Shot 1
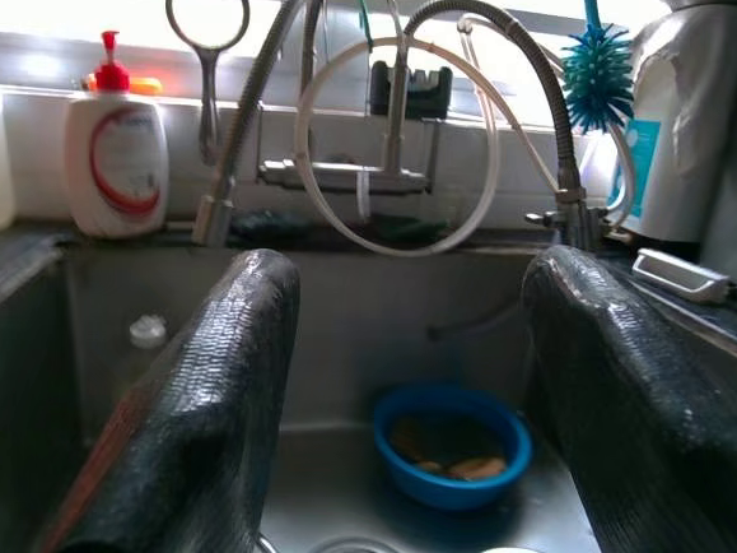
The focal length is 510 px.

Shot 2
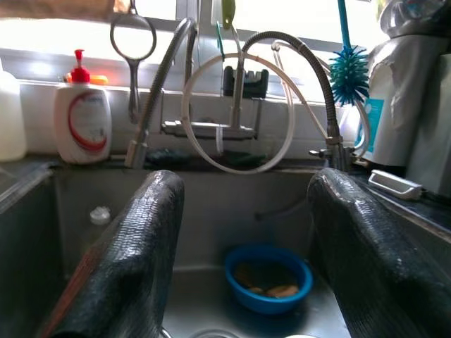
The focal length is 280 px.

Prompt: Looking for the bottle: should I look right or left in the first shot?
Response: Left.

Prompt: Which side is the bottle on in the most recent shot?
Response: Left.

